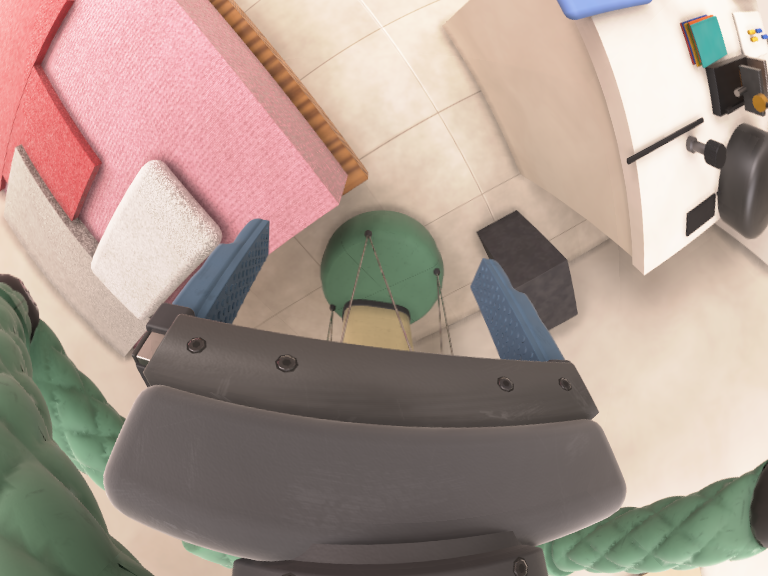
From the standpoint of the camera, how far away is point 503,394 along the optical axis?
63 millimetres

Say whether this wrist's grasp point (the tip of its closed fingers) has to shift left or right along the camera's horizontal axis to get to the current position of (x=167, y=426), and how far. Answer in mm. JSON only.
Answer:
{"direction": "left", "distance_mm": 34}

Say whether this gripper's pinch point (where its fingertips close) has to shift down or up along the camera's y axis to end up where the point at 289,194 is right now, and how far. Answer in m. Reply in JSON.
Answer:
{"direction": "up", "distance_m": 0.219}

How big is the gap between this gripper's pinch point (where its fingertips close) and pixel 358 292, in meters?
1.069

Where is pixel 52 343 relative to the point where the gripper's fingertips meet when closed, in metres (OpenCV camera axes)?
(-0.391, 0.083, 0.042)

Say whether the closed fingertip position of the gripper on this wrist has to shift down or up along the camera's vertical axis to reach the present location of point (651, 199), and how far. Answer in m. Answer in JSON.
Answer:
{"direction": "up", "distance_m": 0.160}

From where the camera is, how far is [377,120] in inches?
40.11

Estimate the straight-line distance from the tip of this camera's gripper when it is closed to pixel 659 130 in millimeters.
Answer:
607

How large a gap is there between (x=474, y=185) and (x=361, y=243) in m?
0.547

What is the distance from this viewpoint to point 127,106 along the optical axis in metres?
0.498

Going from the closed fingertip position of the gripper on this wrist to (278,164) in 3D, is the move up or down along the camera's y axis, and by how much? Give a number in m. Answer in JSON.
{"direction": "up", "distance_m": 0.284}

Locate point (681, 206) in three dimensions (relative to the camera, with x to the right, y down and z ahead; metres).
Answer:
(0.663, -0.182, 0.415)

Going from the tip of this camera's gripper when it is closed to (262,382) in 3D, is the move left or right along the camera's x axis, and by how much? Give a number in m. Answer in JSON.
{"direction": "left", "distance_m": 0.020}

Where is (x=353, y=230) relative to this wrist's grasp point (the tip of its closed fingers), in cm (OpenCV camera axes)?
(-11.2, -20.1, 96.7)

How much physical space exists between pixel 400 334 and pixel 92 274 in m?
1.201

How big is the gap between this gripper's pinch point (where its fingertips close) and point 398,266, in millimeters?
1004

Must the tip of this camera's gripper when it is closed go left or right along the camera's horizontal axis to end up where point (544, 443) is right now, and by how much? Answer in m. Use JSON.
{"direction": "right", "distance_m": 0.038}

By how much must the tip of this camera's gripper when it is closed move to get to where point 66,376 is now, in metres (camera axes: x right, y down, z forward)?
(-0.359, 0.118, 0.040)

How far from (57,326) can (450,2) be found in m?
2.005

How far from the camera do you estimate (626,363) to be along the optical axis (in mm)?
888
